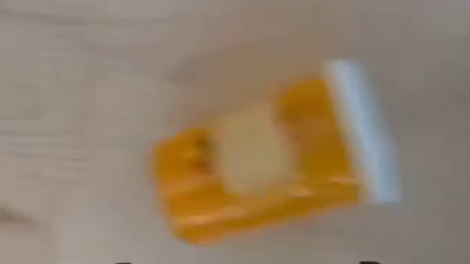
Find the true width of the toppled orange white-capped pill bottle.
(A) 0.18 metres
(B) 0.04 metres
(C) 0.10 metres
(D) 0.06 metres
B
